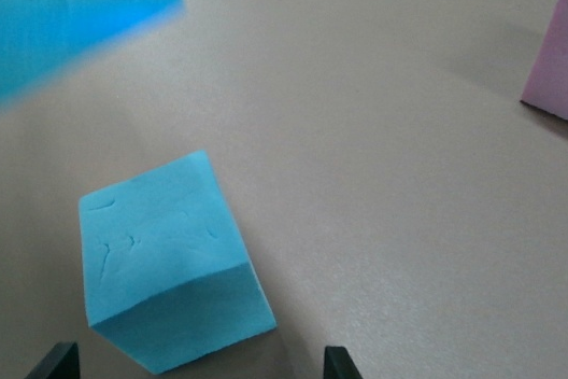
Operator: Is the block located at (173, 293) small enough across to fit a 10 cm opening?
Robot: yes
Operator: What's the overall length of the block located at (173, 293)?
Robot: 8.0 cm
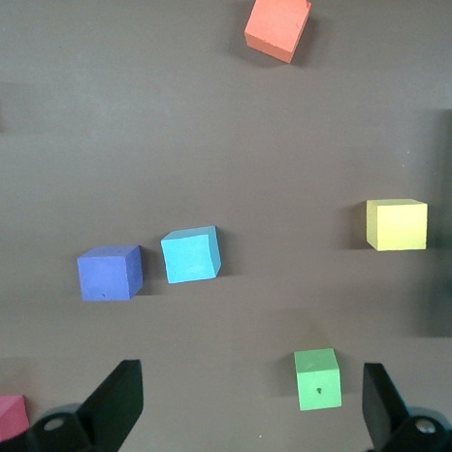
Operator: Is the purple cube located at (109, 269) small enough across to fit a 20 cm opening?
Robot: yes
